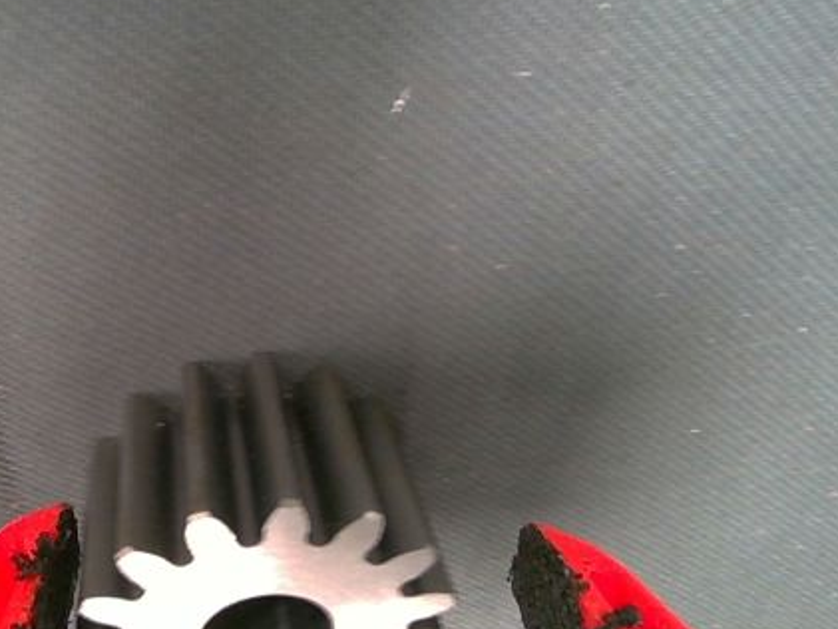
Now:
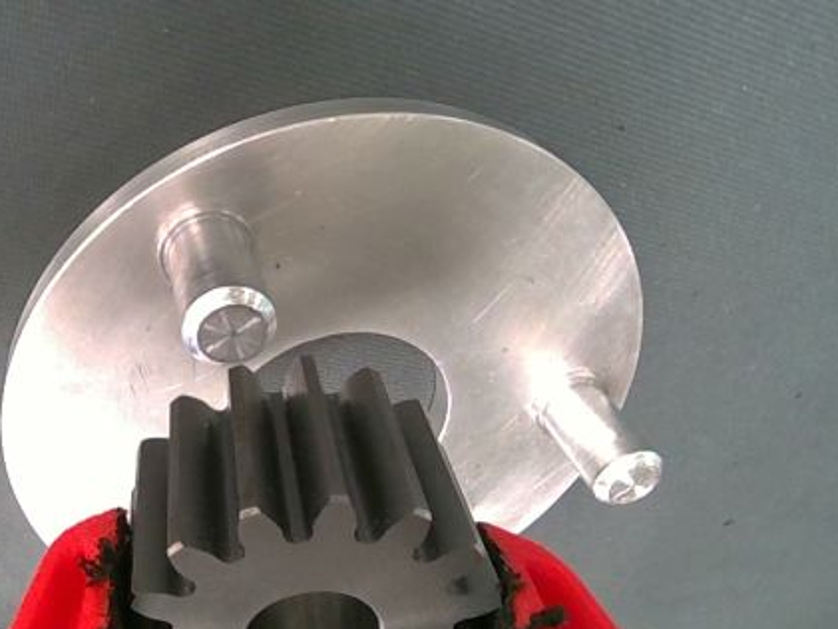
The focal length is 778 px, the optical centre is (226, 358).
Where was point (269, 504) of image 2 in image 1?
on the gripper
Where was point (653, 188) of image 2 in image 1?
out of view
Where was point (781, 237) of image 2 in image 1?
out of view
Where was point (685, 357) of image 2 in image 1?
out of view
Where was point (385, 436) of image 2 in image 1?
on the gripper
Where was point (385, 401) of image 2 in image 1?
on the gripper
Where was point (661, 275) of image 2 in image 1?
out of view
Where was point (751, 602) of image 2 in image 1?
out of view
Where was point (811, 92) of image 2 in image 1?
out of view
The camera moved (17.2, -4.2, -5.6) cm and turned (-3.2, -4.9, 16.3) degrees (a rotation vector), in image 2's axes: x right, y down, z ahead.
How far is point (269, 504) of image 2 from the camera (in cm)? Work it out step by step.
Match in image 1: it moves with the camera, so can't triangulate
Depth by eye ≈ 7.7 cm
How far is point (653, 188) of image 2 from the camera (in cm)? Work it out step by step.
Match in image 1: out of view, so can't triangulate
Depth by eye ≈ 15.1 cm
